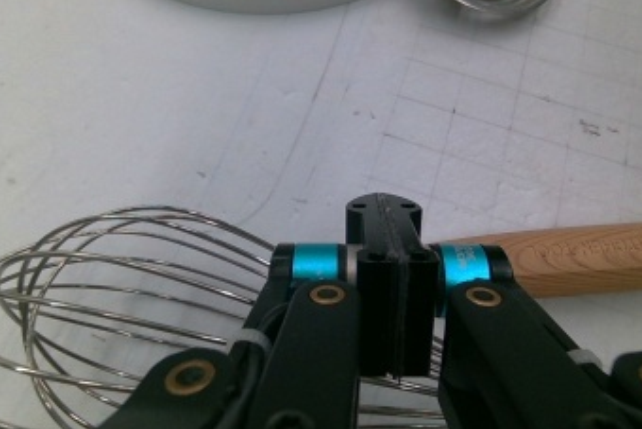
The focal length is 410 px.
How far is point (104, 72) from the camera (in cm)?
17.0
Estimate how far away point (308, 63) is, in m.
0.17
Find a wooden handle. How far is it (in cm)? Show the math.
Pixel: (599, 259)
Edge pixels: (594, 228), (599, 292)
Span in pixels = √((599 - 594)² + (292 - 228)²) = 64 px
True span ≈ 2.0 cm
Depth = focal length · true span / span in pixels = 410 · 2.0 / 64 = 12.8 cm
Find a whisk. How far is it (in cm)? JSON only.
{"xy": [129, 290], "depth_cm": 14.1}
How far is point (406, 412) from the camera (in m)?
0.12
